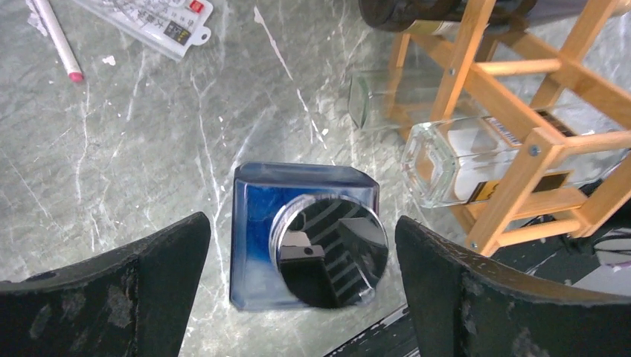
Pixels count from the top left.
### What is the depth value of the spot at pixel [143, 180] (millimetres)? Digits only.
363

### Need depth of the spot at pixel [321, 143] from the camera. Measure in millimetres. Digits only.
410

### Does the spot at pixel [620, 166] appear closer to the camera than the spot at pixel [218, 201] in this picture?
yes

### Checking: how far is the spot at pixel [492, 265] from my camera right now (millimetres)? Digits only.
88

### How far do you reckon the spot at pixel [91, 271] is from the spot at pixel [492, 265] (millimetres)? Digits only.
105

